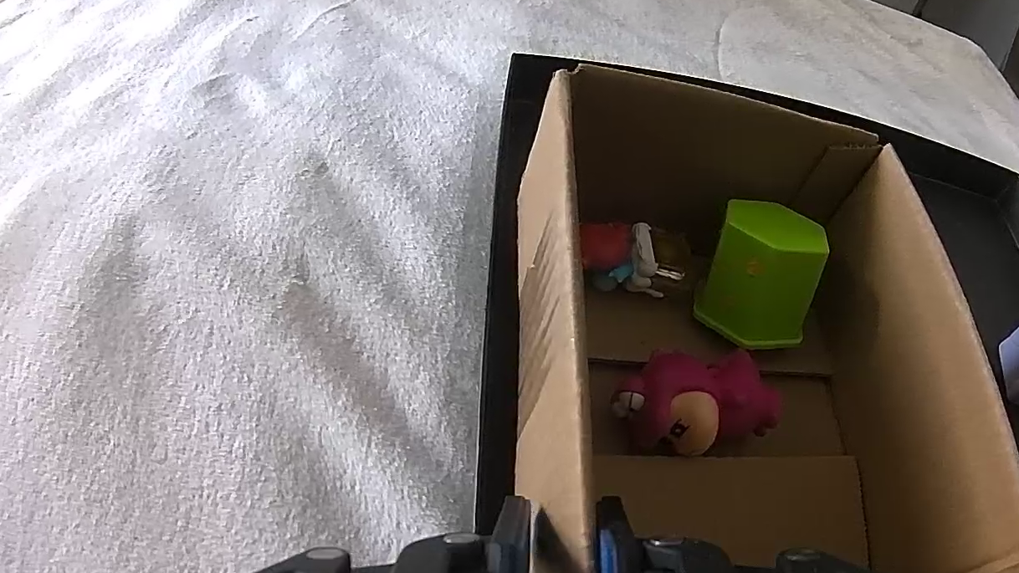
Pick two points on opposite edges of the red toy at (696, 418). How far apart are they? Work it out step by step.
Physical span ≈ 3.6 cm
Opposite edges: (695, 358), (697, 454)
Apparent span = sqrt((697 - 695)^2 + (454 - 358)^2) = 96 px
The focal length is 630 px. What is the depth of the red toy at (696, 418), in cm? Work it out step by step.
Depth = focal length * physical span / apparent span = 630 * 3.6 / 96 = 23.6 cm
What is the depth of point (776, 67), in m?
0.47
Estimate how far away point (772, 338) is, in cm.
26.0
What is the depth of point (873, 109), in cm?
46.4
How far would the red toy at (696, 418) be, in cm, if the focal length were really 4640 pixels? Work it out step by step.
Depth = focal length * physical span / apparent span = 4640 * 3.6 / 96 = 174.0 cm
